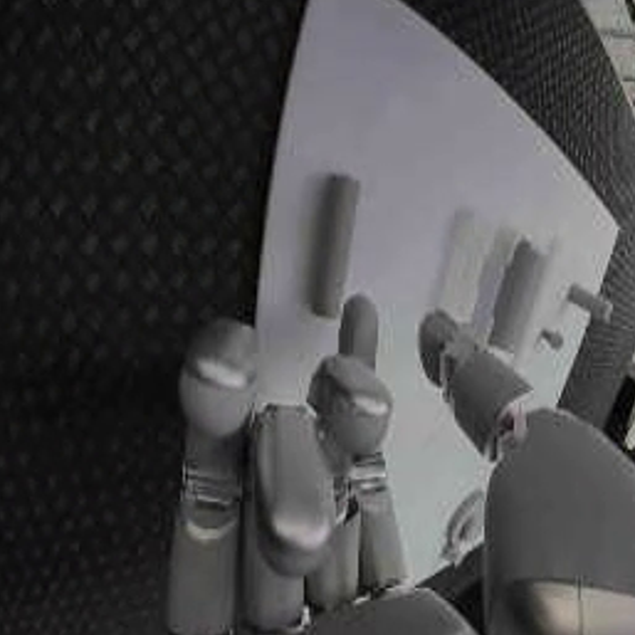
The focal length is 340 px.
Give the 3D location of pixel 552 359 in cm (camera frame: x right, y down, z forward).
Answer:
(24.7, 2.8, 29.0)

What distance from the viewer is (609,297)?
0.328 meters

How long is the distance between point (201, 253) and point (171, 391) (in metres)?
0.056

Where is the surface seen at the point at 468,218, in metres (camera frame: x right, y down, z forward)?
(0.090, -0.052, 0.189)

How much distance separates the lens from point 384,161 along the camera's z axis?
0.159m

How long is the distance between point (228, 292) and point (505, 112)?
18.0cm

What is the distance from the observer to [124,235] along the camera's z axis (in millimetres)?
131

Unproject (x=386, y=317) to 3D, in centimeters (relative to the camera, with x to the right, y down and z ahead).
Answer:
(3.9, 0.0, 18.8)

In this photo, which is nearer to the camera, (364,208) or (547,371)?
(364,208)

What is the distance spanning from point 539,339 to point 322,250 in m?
0.233

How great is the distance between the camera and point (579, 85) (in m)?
0.190

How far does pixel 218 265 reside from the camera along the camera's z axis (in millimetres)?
150

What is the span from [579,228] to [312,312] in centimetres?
26.0

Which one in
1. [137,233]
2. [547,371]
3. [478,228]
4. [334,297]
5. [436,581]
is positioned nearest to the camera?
[137,233]

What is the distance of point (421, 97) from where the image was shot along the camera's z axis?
0.505 ft

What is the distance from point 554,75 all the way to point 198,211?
0.238 meters

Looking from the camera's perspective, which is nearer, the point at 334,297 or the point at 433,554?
the point at 334,297

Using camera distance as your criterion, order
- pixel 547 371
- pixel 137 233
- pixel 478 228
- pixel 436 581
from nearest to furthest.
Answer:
pixel 137 233 → pixel 478 228 → pixel 547 371 → pixel 436 581

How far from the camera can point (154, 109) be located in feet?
0.401

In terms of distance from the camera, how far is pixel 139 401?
0.152 m

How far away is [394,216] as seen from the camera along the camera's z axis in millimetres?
170

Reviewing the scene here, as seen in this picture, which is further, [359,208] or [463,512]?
[463,512]

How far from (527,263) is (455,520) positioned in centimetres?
23.3
